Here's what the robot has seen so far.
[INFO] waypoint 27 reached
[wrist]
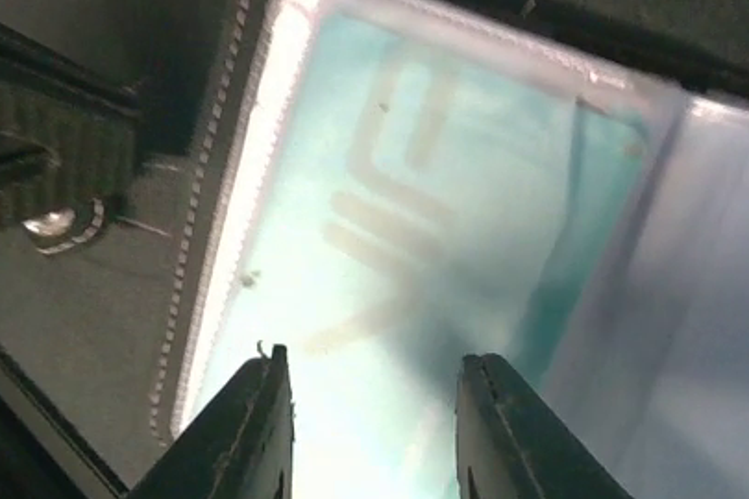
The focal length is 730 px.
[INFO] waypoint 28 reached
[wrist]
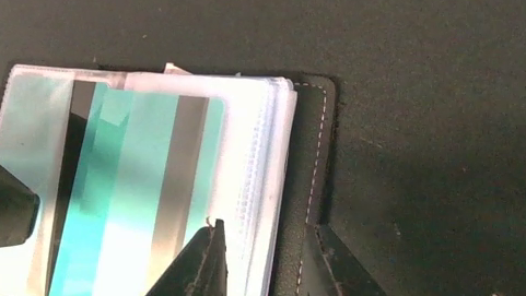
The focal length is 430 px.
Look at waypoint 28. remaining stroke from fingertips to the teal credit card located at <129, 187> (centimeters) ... 4.7
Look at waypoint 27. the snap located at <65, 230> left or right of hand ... left
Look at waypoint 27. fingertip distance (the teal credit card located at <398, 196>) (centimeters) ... 3.0
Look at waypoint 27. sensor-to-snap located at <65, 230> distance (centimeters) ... 16.7
